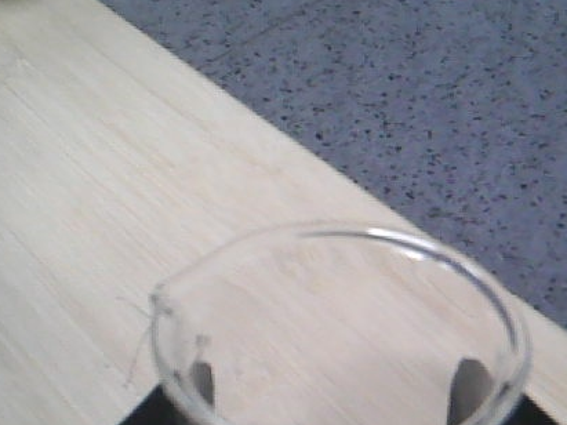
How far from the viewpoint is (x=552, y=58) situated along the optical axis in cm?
25.8

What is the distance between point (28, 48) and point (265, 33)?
0.288 feet

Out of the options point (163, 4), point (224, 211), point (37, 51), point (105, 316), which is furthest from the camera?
point (163, 4)

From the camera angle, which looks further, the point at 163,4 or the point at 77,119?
the point at 163,4

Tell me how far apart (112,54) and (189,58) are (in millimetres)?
36

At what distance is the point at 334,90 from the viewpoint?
0.821ft

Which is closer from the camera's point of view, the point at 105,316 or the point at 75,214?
the point at 105,316

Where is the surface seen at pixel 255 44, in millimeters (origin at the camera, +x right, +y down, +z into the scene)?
(-11, -66, 271)

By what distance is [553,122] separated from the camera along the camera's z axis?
0.234 metres

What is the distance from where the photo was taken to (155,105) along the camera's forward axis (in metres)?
0.220

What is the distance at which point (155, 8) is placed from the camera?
0.949ft

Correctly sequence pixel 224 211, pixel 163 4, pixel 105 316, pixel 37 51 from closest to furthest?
pixel 105 316, pixel 224 211, pixel 37 51, pixel 163 4

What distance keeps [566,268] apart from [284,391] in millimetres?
98

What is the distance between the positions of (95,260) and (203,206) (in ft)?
0.103

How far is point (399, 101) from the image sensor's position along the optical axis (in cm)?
24.5

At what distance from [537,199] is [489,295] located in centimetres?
6.6

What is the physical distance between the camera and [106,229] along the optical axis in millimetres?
187

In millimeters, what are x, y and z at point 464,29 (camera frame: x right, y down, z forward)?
(74, -74, 272)

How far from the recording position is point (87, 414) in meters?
0.152

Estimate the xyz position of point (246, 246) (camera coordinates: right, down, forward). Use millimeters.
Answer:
(-9, 8, 170)

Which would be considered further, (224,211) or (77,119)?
(77,119)

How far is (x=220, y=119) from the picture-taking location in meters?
0.214

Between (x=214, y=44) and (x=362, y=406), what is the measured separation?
0.174m
